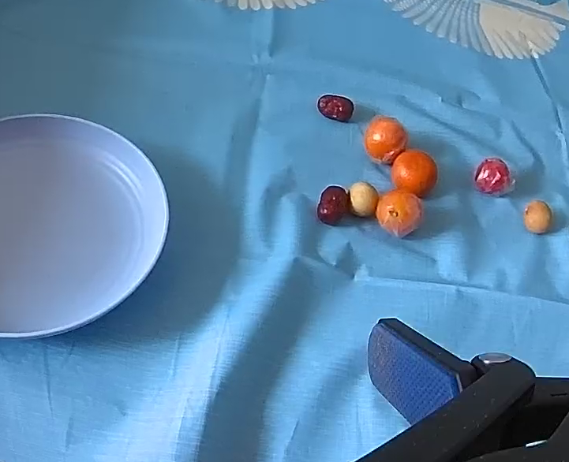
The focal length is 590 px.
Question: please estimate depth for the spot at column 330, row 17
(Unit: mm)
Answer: The estimated depth of the spot at column 330, row 17 from the camera is 616 millimeters.

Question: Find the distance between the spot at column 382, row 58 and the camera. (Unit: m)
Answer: Relative to the camera, the spot at column 382, row 58 sits at a depth of 0.583 meters.

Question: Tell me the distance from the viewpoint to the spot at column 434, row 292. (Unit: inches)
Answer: Seen from the camera, the spot at column 434, row 292 lies at a depth of 16.3 inches.

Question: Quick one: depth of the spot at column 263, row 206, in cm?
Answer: In this image, the depth of the spot at column 263, row 206 is roughly 44.2 centimeters.

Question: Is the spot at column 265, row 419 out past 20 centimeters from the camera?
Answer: Yes.

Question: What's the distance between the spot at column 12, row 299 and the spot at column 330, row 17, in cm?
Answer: The spot at column 330, row 17 lies at a distance from the spot at column 12, row 299 of about 44.7 centimeters.

